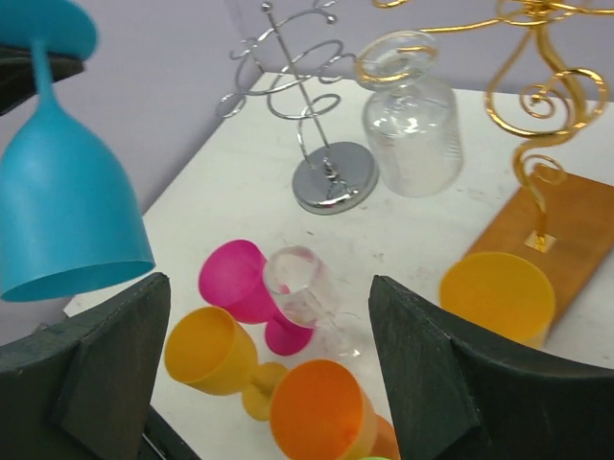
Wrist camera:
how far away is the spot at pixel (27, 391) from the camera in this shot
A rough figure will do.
Around 2 in.
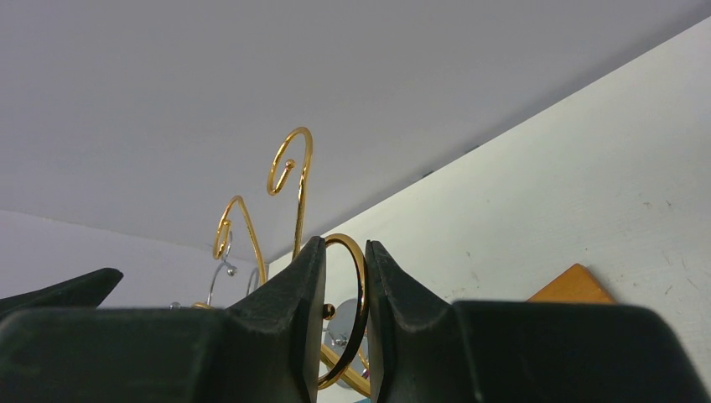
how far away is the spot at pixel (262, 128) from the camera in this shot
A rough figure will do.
Around 21 in.
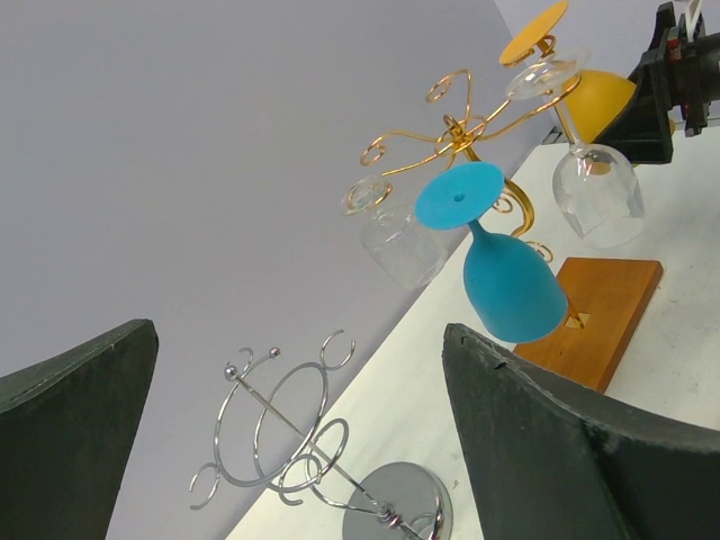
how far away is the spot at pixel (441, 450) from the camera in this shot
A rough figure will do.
Around 25 in.
